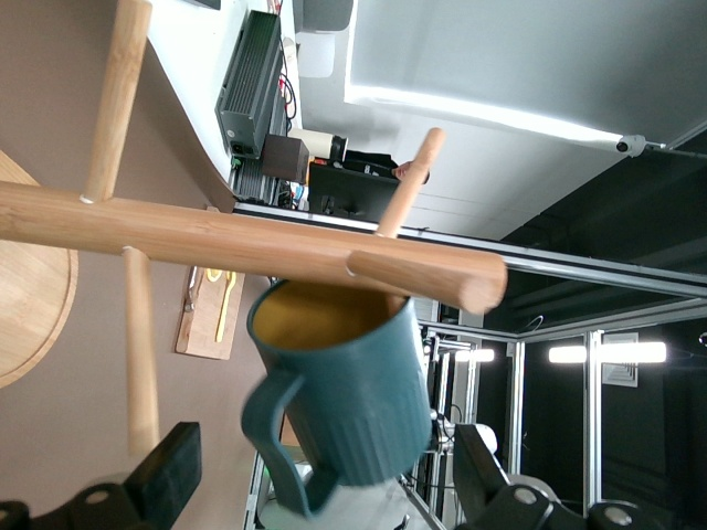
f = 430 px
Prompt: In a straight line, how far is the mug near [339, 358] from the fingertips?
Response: ~2.9 cm

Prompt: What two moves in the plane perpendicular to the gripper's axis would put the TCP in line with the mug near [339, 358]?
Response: 0.3 cm right; 2.4 cm up

